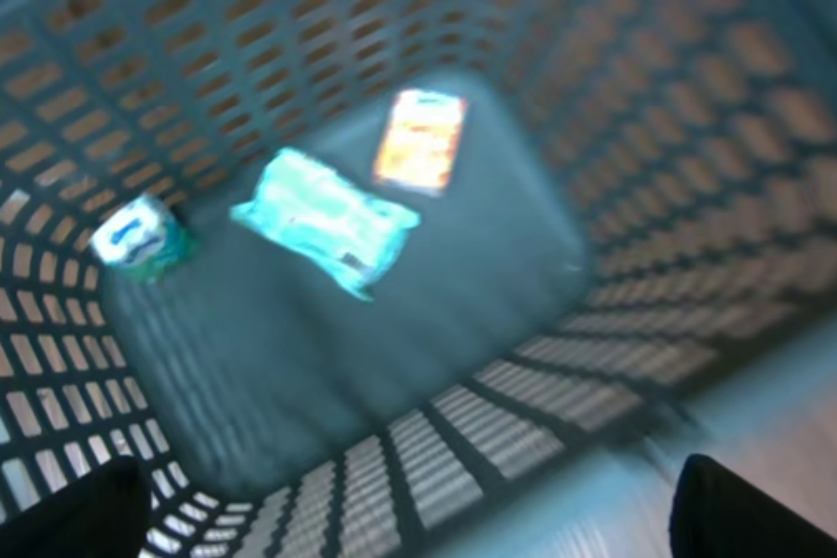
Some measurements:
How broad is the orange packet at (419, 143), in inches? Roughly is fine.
2 in.
